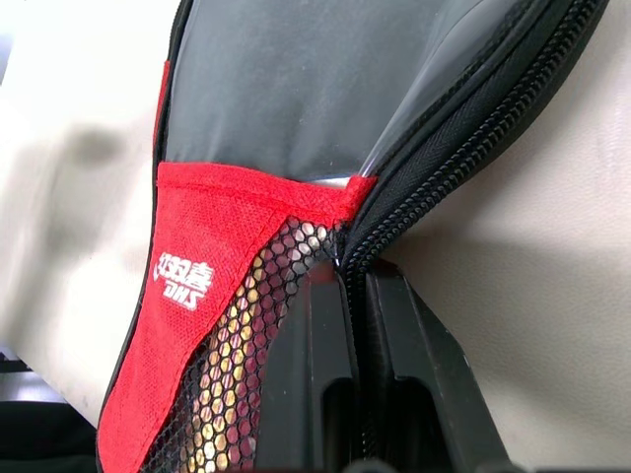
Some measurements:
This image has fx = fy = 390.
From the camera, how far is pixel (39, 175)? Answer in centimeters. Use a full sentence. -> The estimated depth of pixel (39, 175) from the camera is 36.2 centimeters.
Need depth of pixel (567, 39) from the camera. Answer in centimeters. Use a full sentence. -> In this image, the depth of pixel (567, 39) is roughly 7.5 centimeters.
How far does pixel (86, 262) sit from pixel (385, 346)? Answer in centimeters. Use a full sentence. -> The distance of pixel (385, 346) from pixel (86, 262) is about 26.0 centimeters.
